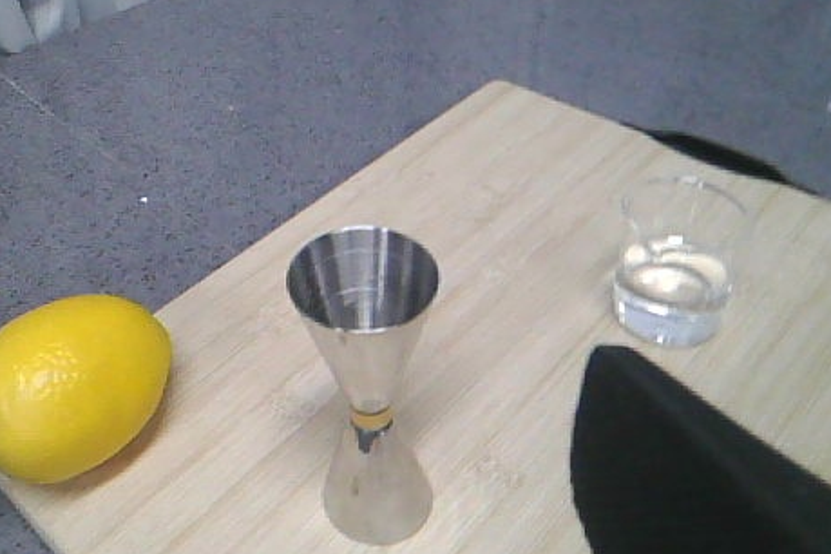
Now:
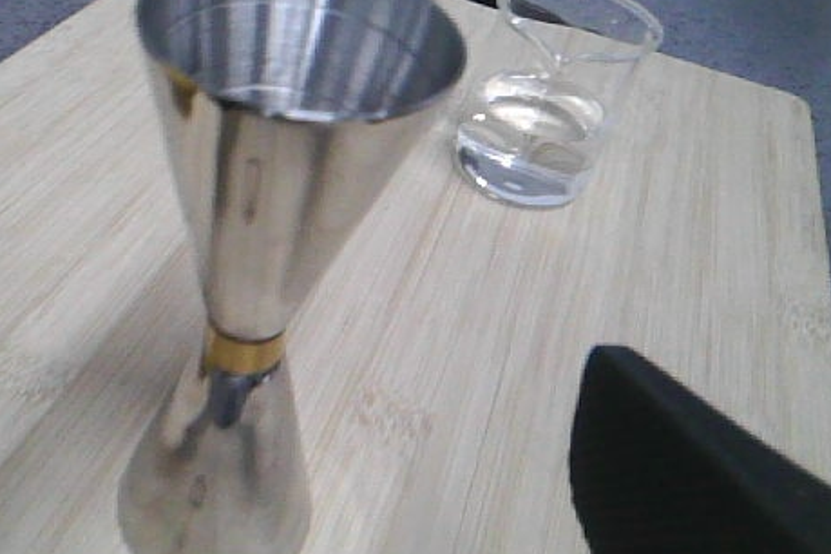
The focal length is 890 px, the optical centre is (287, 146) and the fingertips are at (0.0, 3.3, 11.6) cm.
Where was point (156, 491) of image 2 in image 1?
[336, 481]
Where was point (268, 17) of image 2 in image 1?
[357, 257]
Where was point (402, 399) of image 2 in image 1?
[509, 463]
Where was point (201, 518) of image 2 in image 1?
[357, 500]
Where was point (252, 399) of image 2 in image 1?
[376, 443]
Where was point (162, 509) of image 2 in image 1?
[339, 491]
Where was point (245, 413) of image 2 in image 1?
[372, 450]
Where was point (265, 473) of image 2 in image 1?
[389, 484]
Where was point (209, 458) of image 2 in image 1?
[358, 470]
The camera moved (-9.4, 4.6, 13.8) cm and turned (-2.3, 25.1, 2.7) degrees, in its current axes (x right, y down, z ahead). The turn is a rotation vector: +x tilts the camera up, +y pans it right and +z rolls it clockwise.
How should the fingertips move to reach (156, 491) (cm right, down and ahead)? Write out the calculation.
In image 1: (336, 481)
Lens distortion: small
With the camera's turn undone = (336, 481) rotated by (2.3, -25.1, -2.7) degrees = (-53, 469)
Parallax in x = -53 - 156 = -209 px
Pixels from centre = -53 - 287 = -340 px
Depth = (focal length * move right - pixels from centre * move ahead) / parallax = (890 * (-9.4) - (-340) * 13.8) / (-209) = (-8366 - (-4692)) / (-209) = -3674 / (-209) = 17.6 cm
Right of the camera = (x - centre x) * depth / focal length = (156 - 287) * 17.6 / 890 = -2.6 cm
Down from the camera = (y - centre y) * depth / focal length = (491 - 146) * 17.6 / 890 = 6.8 cm
From the fingertips = (right, down, depth) - fingertips = (-2.6, 6.8, 17.6) - (0.0, 3.3, 11.6) = (-2.6, 3.5, 6.0) cm
Is that point where the fingertips would close? no
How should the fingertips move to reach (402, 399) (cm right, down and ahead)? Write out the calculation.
In image 1: (509, 463)
Lens distortion: small
With the camera's turn undone = (509, 463) rotated by (2.3, -25.1, -2.7) degrees = (126, 417)
Parallax in x = 126 - 402 = -276 px
Pixels from centre = 126 - 287 = -161 px
Depth = (focal length * move right - pixels from centre * move ahead) / parallax = (890 * (-9.4) - (-161) * 13.8) / (-276) = (-8366 - (-2221.8)) / (-276) = -6144.2 / (-276) = 22.3 cm
Right of the camera = (x - centre x) * depth / focal length = (402 - 287) * 22.3 / 890 = 2.9 cm
Down from the camera = (y - centre y) * depth / focal length = (399 - 146) * 22.3 / 890 = 6.3 cm
From the fingertips = (right, down, depth) - fingertips = (2.9, 6.3, 22.3) - (0.0, 3.3, 11.6) = (2.9, 3.0, 10.7) cm
Is that point where the fingertips would close? no
